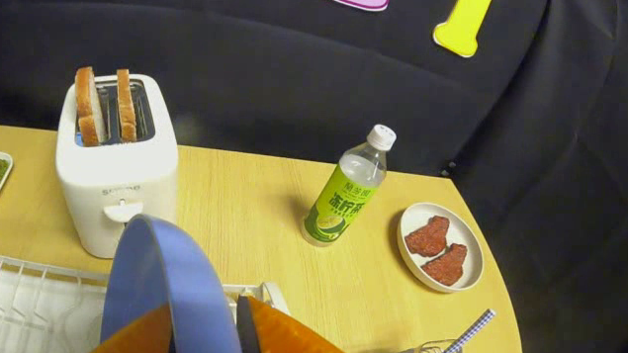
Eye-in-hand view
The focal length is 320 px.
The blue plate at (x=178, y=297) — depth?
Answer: 101 millimetres.
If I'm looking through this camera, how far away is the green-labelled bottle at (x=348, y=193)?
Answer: That's 398 millimetres.
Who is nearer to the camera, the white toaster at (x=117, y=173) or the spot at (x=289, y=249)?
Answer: The white toaster at (x=117, y=173) is the nearer one.
